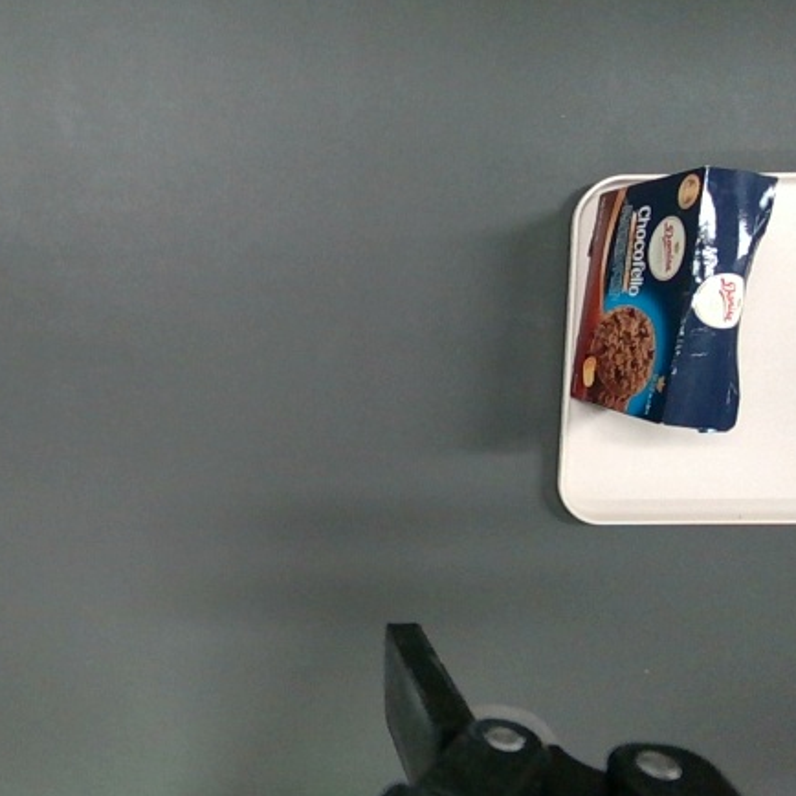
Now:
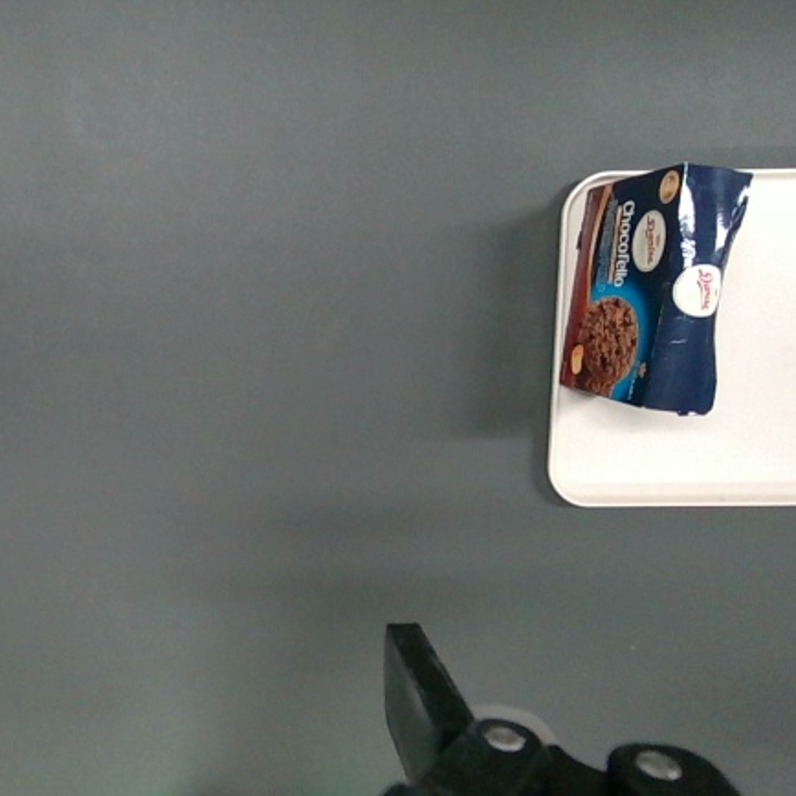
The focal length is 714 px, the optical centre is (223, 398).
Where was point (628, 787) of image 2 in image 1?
on the gripper
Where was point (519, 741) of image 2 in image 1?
on the gripper
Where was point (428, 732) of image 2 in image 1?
on the gripper
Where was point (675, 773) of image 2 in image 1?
on the gripper
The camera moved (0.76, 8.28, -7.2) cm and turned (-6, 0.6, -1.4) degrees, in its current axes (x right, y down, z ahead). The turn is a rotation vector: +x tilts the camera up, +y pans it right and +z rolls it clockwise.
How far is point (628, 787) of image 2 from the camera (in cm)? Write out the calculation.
Same point in image 1: it moves with the camera, so can't triangulate
Depth by eye ≈ 9.2 cm
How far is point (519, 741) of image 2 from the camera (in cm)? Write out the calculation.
Same point in image 1: it moves with the camera, so can't triangulate
Depth by eye ≈ 10.2 cm
